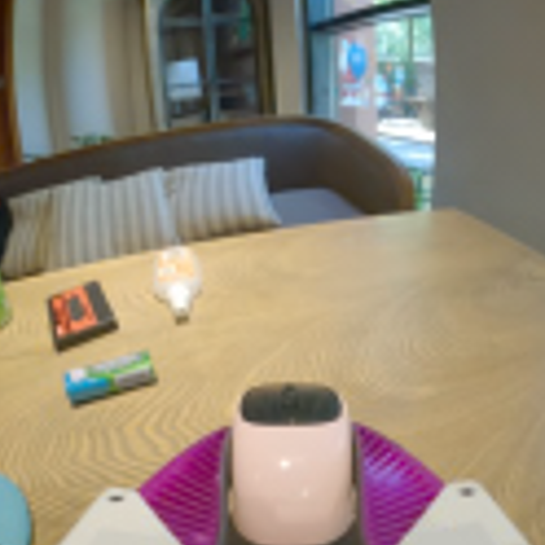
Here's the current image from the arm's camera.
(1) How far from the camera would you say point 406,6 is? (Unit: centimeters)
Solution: 124.9 cm
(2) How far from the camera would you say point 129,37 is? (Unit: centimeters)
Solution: 224.3 cm
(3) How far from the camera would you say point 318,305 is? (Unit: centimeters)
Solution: 41.3 cm
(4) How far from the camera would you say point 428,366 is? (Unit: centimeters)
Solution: 31.0 cm
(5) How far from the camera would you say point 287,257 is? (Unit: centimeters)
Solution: 52.5 cm
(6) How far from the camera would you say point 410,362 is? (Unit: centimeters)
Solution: 31.7 cm
